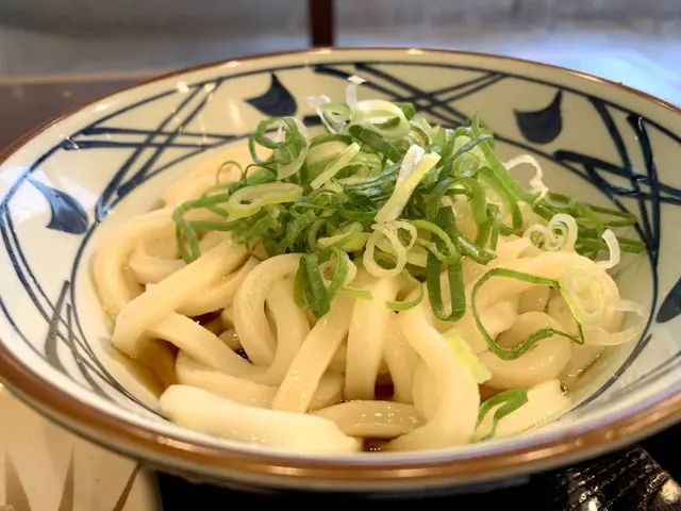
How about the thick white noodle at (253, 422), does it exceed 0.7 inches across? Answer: No
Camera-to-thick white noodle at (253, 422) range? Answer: 9.2 inches
